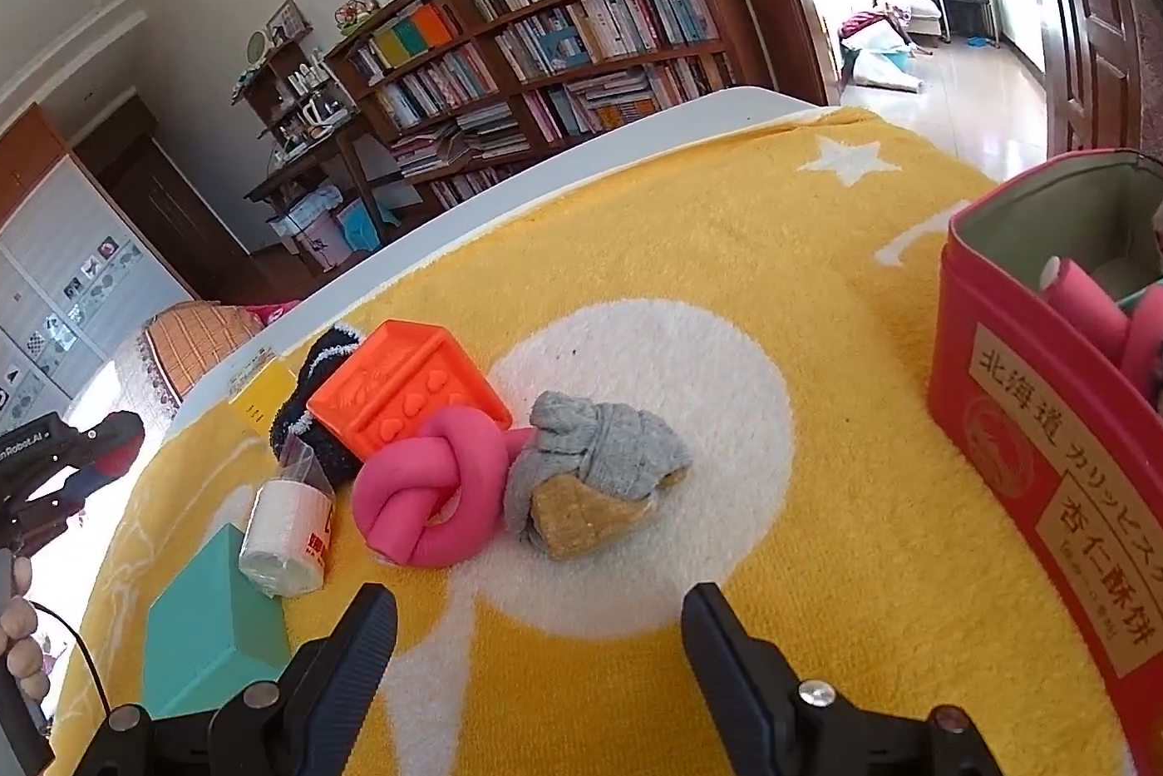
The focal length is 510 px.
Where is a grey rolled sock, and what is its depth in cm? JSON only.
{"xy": [598, 473], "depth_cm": 13.4}
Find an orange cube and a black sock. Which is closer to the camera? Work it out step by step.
Orange cube: pixel (407, 390), depth ≈ 17.7 cm
Black sock: pixel (300, 402), depth ≈ 21.4 cm
Comparison: 17.7 < 21.4
Answer: orange cube
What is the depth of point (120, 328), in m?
2.659
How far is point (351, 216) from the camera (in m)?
2.664
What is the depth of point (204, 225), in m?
3.865
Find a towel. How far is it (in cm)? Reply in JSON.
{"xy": [715, 290], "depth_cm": 20.2}
